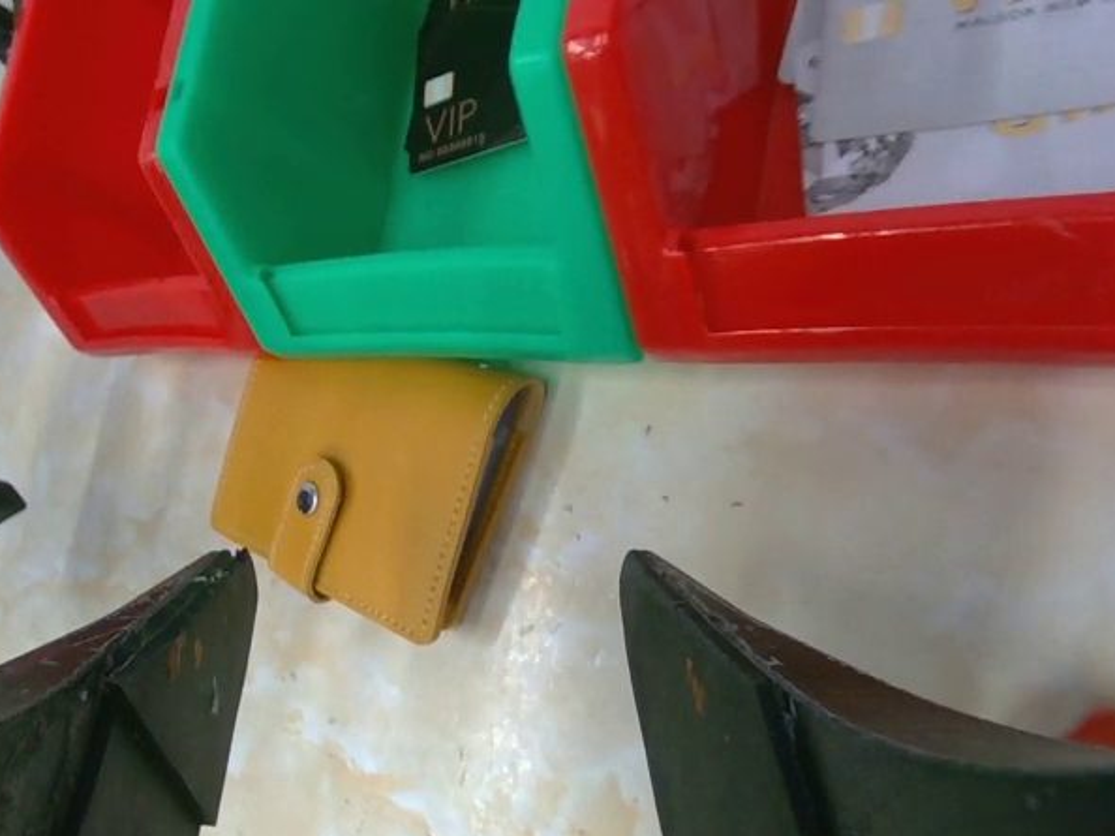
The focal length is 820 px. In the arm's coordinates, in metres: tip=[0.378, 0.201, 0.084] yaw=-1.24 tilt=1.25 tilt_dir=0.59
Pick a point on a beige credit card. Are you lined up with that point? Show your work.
Beige credit card: pixel (935, 64)
Where the gripper would land if lowered straight down: (598, 605)
Error right in the image ≈ 0.091 m
Error up in the image ≈ 0.104 m
Image right, in the arm's axes = (cos(yaw), sin(yaw)) = (cos(-1.24), sin(-1.24)) = (0.325, -0.946)
Image up, in the arm's axes = (-sin(yaw), cos(yaw)) = (0.946, 0.325)
Move = error right × image right + error up × image up = 0.091 × (0.325, -0.946) + 0.104 × (0.946, 0.325) = (0.128, -0.052) m
Target = tip + move = (0.378, 0.201) + (0.128, -0.052) = (0.506, 0.149) m
Length of the move = √(0.128² + (-0.052)²) = 0.138 m
Lined up (within 0.02 m)? 0.138 ≥ 0.02, so no
